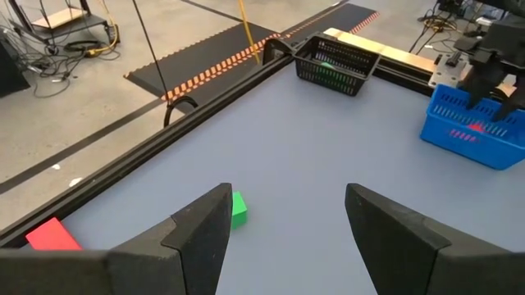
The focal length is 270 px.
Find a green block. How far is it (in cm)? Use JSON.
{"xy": [239, 210], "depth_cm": 30.5}
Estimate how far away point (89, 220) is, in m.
0.316
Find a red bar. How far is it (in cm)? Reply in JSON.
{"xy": [50, 238], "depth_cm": 27.9}
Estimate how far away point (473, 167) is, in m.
0.418
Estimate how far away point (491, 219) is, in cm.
35.3
